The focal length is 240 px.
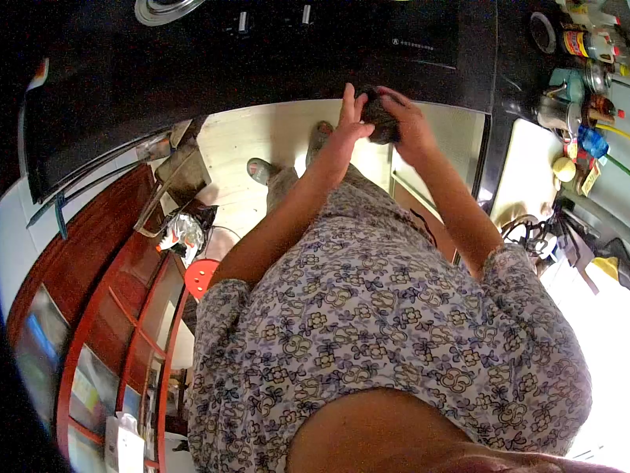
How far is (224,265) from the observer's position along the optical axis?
29.4 centimetres

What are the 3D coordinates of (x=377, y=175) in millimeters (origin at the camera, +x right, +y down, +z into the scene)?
(376, -376, 1413)

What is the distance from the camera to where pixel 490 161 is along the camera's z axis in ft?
1.567

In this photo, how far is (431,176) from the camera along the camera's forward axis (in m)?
0.318

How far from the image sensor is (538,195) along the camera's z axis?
0.517m

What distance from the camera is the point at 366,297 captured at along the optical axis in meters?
0.203

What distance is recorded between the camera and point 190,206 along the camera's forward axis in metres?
1.069

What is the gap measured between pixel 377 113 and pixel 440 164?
125 millimetres

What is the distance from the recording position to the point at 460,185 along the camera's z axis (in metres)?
0.300

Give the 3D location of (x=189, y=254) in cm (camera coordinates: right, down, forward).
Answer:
(-65.7, 8.6, 112.7)

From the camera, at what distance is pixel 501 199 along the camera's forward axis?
1.703ft

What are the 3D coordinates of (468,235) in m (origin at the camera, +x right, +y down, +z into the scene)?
(0.226, -0.003, 0.307)

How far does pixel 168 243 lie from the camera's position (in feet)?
3.502
